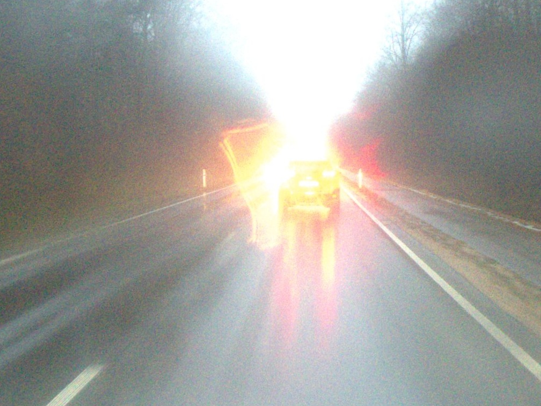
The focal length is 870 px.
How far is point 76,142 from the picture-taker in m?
38.3

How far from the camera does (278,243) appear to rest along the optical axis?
76.8 feet

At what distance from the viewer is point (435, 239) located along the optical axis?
1808 cm

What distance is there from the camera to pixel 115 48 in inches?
2586

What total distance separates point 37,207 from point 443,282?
951 inches

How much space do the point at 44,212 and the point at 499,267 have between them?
22.5 m

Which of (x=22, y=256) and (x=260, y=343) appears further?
(x=22, y=256)

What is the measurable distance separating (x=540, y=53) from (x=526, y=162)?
17.4 ft

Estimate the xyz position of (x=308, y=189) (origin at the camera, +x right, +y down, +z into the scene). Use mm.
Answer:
(1026, -335, 23397)

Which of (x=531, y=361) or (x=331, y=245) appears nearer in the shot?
(x=531, y=361)

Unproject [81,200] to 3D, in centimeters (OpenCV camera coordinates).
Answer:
(-814, -11, 3804)

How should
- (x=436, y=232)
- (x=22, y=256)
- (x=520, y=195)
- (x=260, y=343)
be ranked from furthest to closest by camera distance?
(x=520, y=195)
(x=436, y=232)
(x=22, y=256)
(x=260, y=343)

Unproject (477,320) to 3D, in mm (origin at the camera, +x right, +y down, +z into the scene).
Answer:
(2120, 1141, 8809)

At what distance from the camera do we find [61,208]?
36.4 meters

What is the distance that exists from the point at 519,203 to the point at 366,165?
13.3 metres

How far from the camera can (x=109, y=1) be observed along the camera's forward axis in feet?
215

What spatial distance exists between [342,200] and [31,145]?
16.3 metres

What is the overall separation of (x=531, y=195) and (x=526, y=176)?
787 millimetres

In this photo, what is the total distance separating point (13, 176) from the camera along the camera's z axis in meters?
37.1

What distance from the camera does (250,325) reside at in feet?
26.0

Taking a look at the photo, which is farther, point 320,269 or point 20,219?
point 20,219

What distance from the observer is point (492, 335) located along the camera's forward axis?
802 cm

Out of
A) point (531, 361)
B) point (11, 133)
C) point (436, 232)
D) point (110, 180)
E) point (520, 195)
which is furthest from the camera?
point (110, 180)
